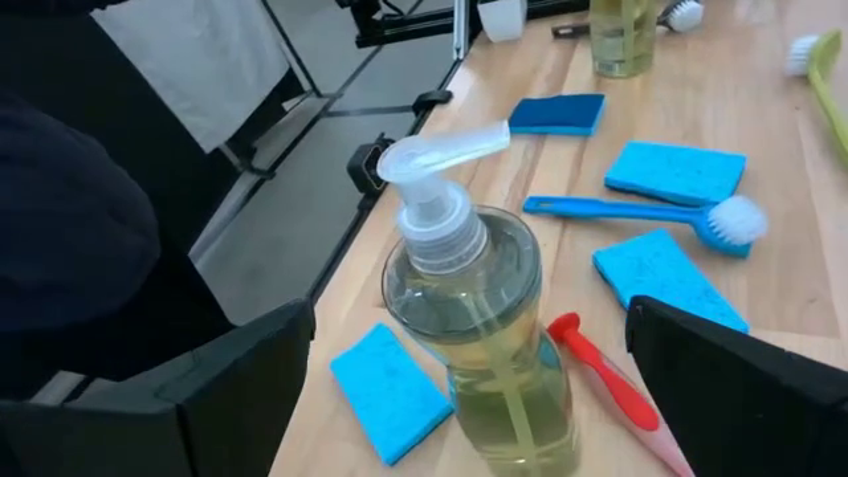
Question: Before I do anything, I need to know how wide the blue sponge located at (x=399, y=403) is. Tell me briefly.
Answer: Around 6.1 centimeters, I'd say.

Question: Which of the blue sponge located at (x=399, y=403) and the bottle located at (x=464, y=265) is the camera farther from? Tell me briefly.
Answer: I'd go with the blue sponge.

